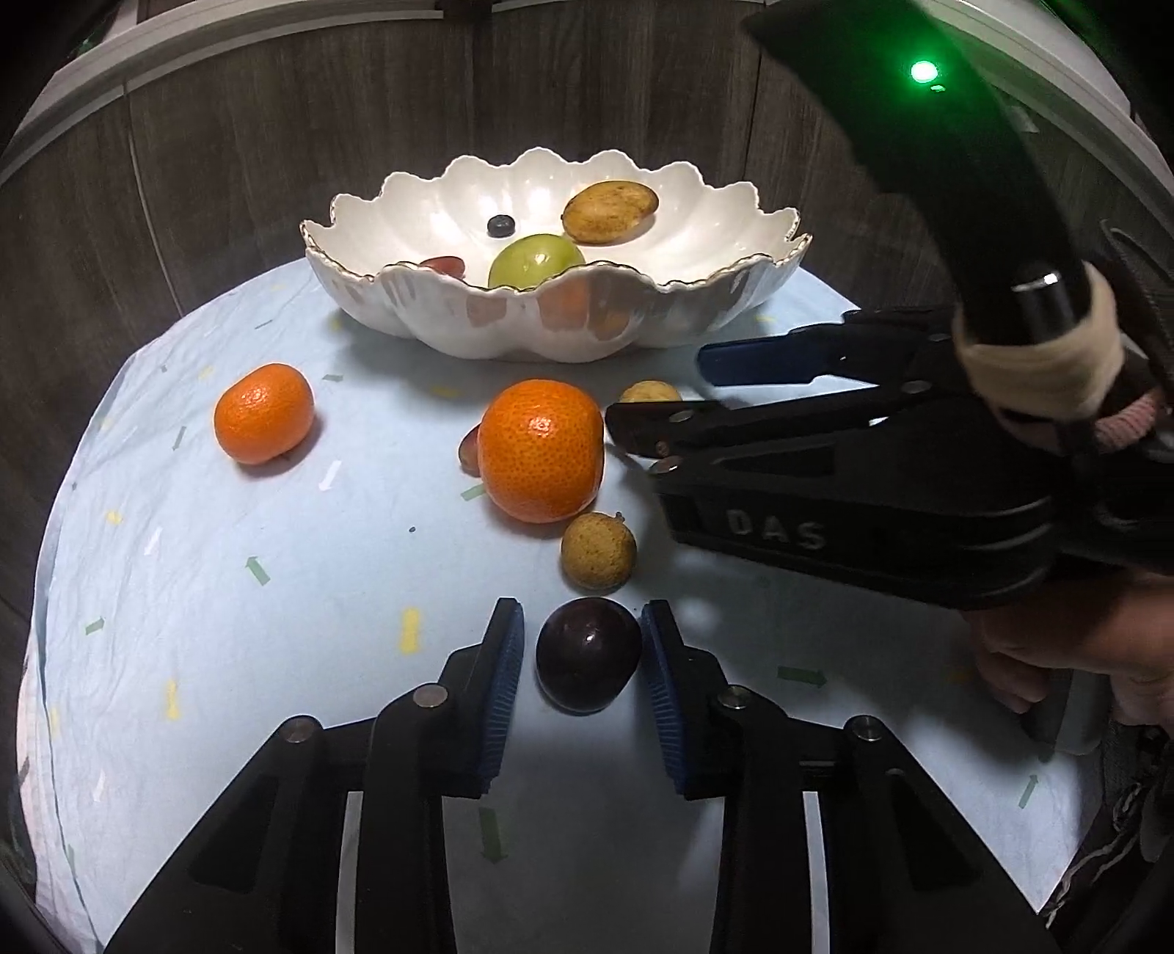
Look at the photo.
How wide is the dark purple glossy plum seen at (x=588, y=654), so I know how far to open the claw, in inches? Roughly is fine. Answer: About 1 inch, judging by the image.
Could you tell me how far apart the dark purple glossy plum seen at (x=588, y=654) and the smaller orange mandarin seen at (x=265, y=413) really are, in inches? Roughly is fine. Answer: My estimate is 6 inches.
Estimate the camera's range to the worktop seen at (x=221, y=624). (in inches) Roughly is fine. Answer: It's roughly 5 inches from the lens.
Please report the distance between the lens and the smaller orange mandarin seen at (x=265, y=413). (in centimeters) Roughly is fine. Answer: It's 14 centimeters away.
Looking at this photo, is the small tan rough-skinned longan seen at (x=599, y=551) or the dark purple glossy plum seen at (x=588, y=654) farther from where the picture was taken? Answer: The small tan rough-skinned longan is farther.
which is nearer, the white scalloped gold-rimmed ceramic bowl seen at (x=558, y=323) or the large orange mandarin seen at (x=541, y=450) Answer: Looks like the large orange mandarin.
